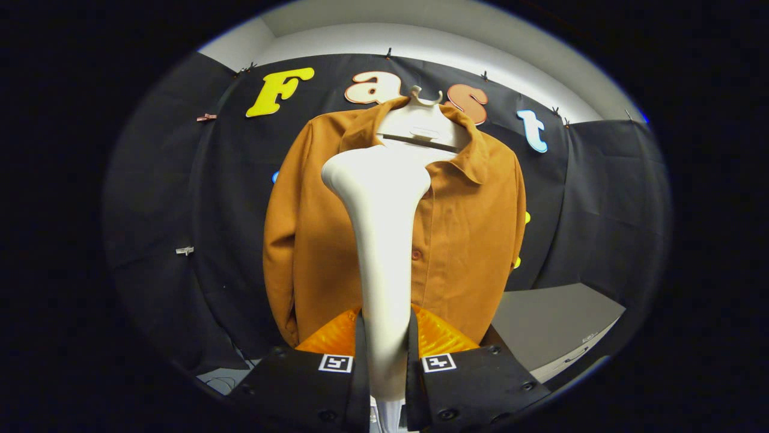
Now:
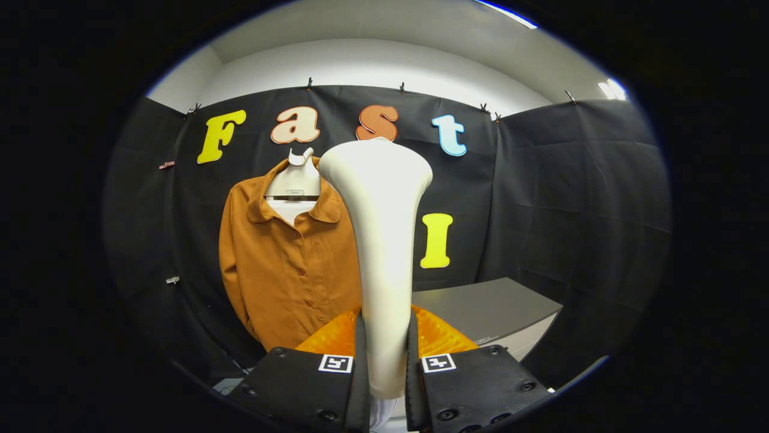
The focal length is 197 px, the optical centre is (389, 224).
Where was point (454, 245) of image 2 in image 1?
[527, 245]
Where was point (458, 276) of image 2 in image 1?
[522, 279]
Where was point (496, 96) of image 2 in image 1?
[563, 104]
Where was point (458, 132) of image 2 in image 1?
[539, 129]
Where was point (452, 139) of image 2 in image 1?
[535, 134]
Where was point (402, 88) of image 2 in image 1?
[485, 76]
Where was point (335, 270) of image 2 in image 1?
[466, 255]
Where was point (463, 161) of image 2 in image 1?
[543, 159]
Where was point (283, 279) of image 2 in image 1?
hidden
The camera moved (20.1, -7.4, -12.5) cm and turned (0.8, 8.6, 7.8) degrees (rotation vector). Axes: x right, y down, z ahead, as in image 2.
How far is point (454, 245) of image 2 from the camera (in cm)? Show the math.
Same point in image 1: (527, 245)
Lens distortion: too large to triangulate
Estimated depth ≈ 96.8 cm
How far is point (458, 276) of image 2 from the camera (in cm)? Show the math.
Same point in image 1: (522, 279)
Lens distortion: too large to triangulate
Estimated depth ≈ 100.8 cm
